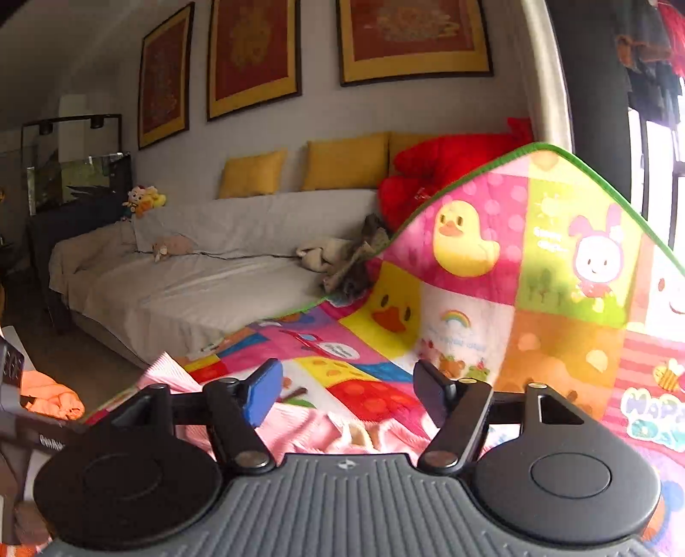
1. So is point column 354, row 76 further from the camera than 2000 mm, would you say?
No
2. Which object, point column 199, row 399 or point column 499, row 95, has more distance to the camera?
Point column 499, row 95
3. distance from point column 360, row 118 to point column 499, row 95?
Approximately 633 mm
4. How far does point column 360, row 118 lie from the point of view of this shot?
Approximately 1307 mm
